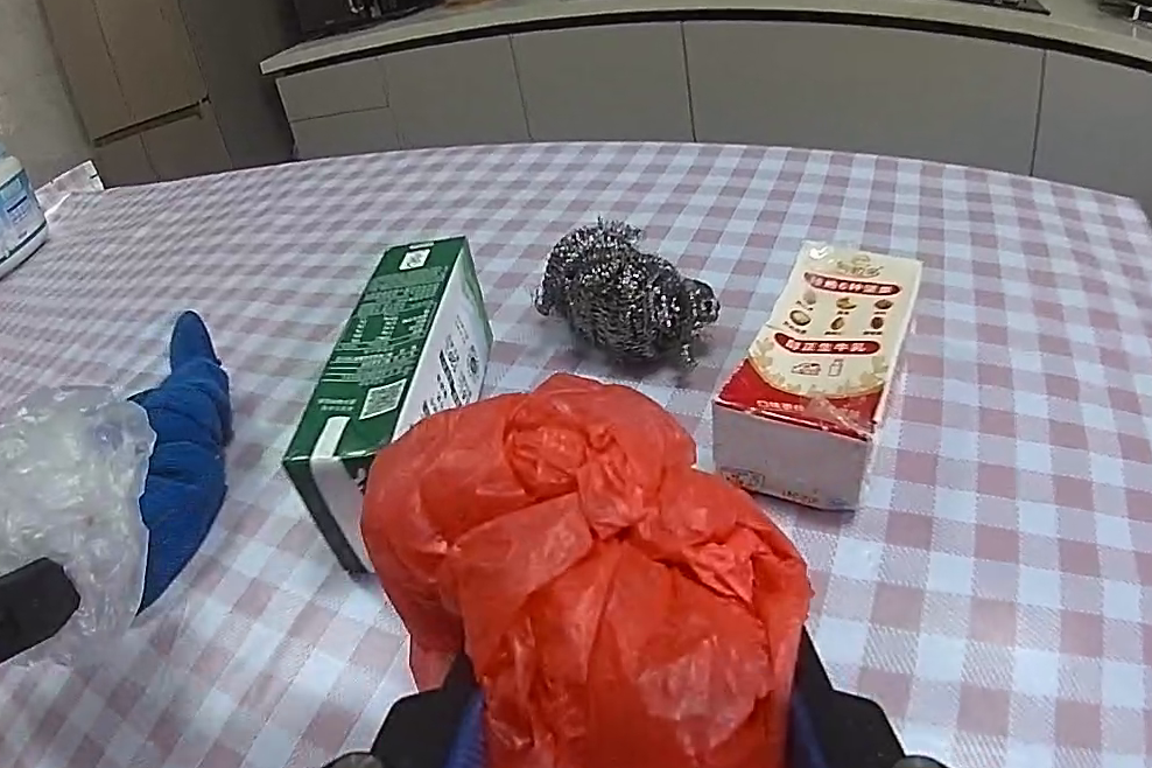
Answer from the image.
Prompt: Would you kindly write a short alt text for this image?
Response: A gripper holds a crumpled red plastic bag above a checked tablecloth with cartons and a metal scourer.

Prompt: I'd like to know the width of the steel scourer seen at (625, 301). Measure in inches.
Response: Approx. 1.8 in.

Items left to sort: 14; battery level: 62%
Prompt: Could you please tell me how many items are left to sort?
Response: There are 14 items left to sort.

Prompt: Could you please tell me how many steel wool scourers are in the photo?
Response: Just one.

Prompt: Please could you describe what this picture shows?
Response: A table with a pink-and-white checked cover holds a green and white carton, a shiny metal scourer and a red and cream carton, with a bunched red plastic bag in front, something blue and clear bubbly plastic to the left, and pale cabinets behind.

Prompt: Who's farther from the camera here, the green carton seen at (404, 371) or the steel scourer seen at (625, 301)?
Response: The steel scourer.

